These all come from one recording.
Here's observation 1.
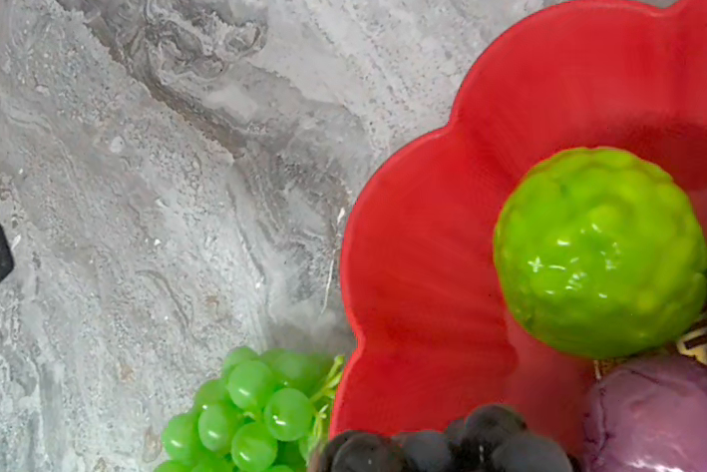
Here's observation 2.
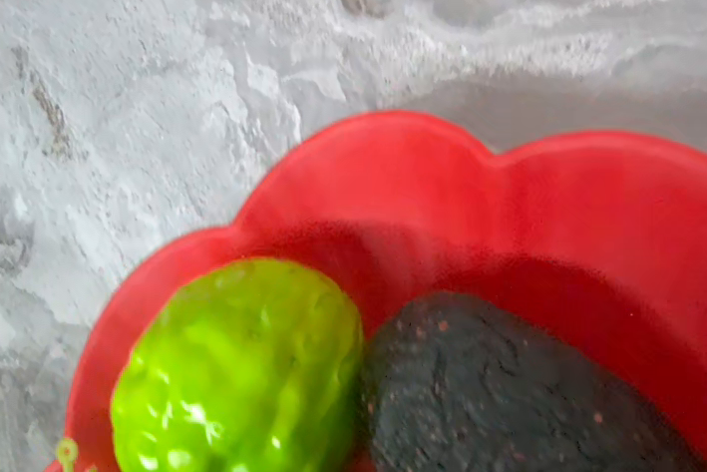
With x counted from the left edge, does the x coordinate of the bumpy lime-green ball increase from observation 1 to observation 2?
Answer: no
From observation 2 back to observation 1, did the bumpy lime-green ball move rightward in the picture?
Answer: yes
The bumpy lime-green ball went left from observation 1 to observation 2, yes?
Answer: yes
